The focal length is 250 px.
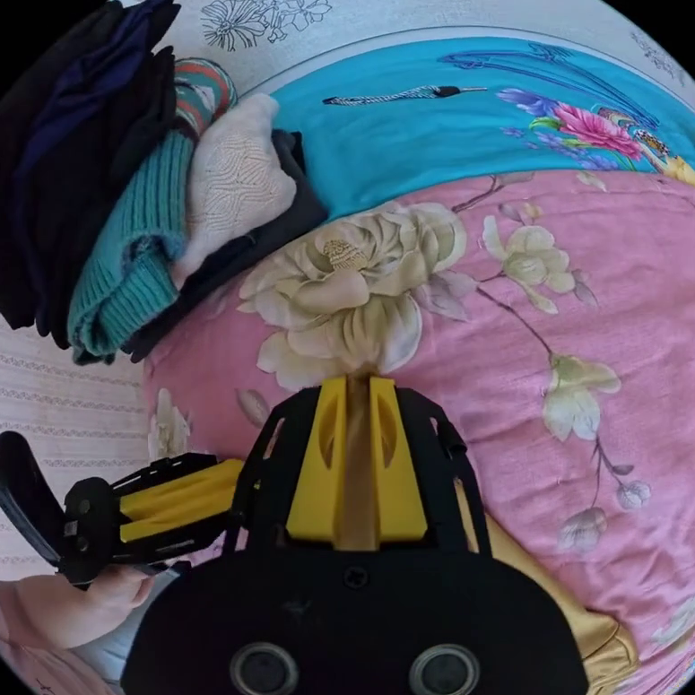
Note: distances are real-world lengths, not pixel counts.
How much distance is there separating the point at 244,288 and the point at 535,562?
0.344 metres

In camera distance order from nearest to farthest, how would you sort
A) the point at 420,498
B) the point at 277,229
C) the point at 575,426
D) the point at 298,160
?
the point at 420,498
the point at 575,426
the point at 277,229
the point at 298,160

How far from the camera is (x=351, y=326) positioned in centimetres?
19.8

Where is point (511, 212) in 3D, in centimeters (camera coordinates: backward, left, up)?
(-17.4, -13.8, 12.0)

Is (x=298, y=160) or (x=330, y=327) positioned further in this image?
(x=298, y=160)

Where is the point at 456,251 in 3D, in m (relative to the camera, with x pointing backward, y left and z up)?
(-0.185, -0.085, 0.079)

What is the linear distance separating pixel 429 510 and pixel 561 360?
0.485 feet

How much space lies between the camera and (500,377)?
0.148m

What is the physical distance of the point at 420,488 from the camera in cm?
6.5

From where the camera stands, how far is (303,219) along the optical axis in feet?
0.806

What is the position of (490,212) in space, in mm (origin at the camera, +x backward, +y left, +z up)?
(-182, -121, 121)

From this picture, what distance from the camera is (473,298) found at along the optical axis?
17.0 cm

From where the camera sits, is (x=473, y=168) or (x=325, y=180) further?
(x=325, y=180)

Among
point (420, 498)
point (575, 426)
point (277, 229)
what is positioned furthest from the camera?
point (277, 229)

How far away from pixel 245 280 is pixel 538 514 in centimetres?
32.5

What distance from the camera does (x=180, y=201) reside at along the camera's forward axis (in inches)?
5.81

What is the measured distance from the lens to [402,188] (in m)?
0.227

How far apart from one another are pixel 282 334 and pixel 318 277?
0.060m

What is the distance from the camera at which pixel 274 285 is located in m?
0.233

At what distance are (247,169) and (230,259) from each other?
10.7 centimetres

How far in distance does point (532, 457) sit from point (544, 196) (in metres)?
0.225

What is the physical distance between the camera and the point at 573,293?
5.43 inches
